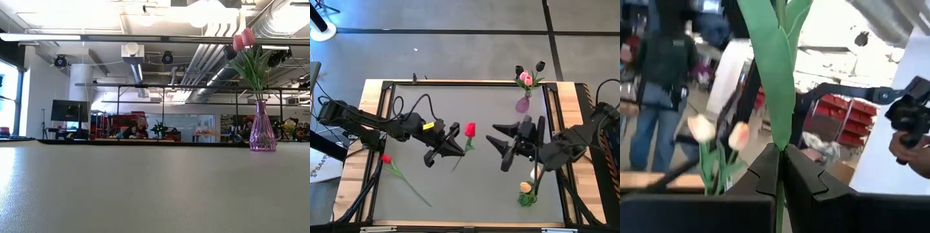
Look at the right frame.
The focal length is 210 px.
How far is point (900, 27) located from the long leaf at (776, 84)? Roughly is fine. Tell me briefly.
4.2 m

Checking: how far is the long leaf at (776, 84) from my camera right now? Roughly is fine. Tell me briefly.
0.1 m.

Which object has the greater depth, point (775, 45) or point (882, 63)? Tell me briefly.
Point (882, 63).

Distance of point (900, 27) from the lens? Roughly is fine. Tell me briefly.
The depth is 3.5 m.

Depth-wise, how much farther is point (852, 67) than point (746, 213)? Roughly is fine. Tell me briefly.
About 4.0 m further away.

